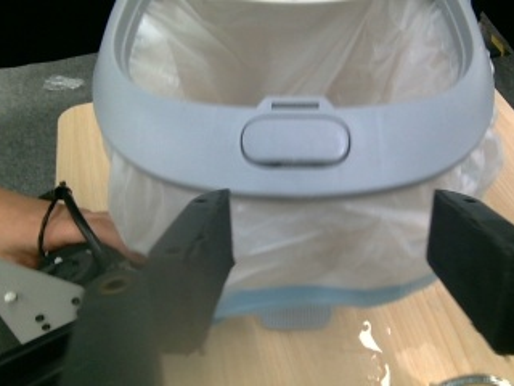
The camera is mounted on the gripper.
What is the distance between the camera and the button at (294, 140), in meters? Close to 0.133m.
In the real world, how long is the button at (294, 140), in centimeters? About 4.0cm, I think.
